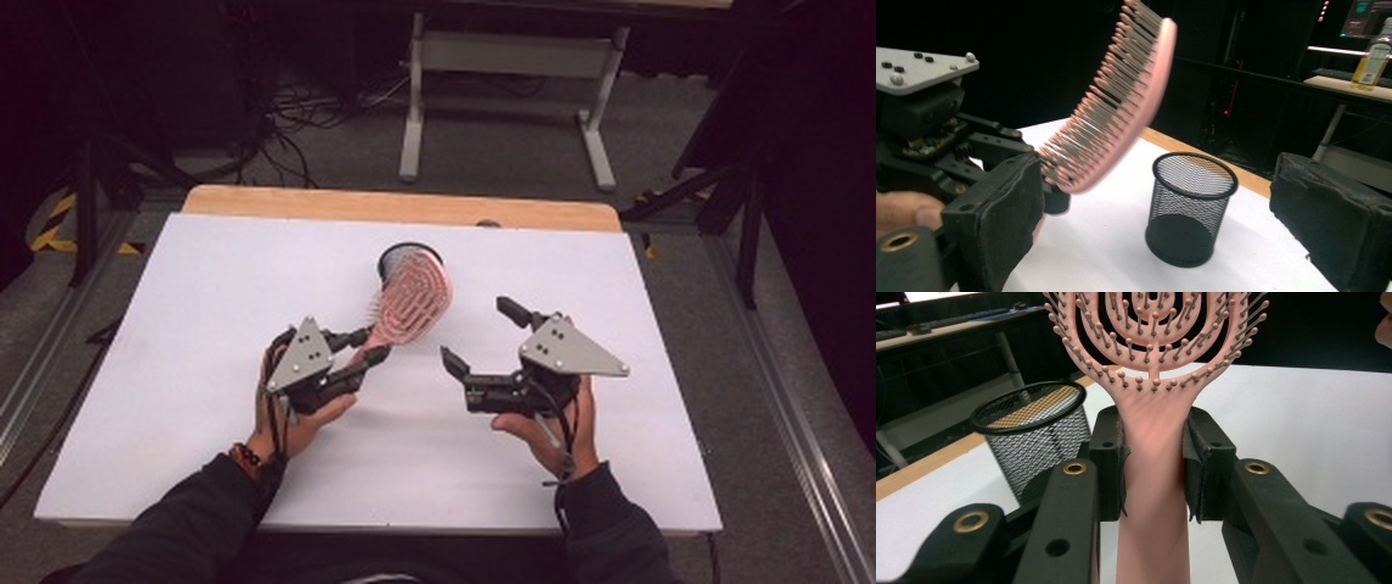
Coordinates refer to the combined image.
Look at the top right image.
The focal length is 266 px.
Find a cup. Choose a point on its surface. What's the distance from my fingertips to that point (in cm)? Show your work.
Where the fingertips would meet: pixel (1154, 161), depth ~ 11.2 cm
Cup: pixel (1190, 206), depth ~ 25.2 cm
Forward = object depth - fingertip depth = 25.2 - 11.2 = 14.0 cm
Right of the fingertips ~ 4.6 cm
Down from the fingertips ~ 5.1 cm
Distance = sqrt(forward**2 + right**2 + down**2) = sqrt(14.0**2 + 4.6**2 + 5.1**2) = 15.6 cm
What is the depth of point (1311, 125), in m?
1.484
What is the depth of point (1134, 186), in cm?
41.5
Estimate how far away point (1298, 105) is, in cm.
152.2
